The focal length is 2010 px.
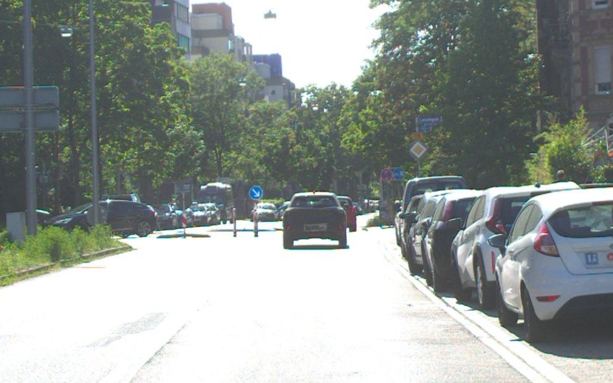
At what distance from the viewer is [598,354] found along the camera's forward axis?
17.7 metres

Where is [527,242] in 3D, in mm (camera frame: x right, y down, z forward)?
(2323, 531, 21106)

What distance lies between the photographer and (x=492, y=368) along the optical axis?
663 inches

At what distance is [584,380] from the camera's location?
51.6 ft

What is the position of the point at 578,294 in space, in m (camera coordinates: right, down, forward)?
(2.57, 0.97, 19.00)

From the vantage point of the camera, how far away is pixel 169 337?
20.2 metres

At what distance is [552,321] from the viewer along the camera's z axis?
19.6 meters

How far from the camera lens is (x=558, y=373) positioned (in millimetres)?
16443

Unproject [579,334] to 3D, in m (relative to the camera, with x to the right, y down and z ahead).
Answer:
(2.70, 1.41, 19.87)

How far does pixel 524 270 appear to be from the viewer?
70.3 ft

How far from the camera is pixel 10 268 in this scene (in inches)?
1327

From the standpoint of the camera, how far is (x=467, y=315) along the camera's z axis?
78.3ft
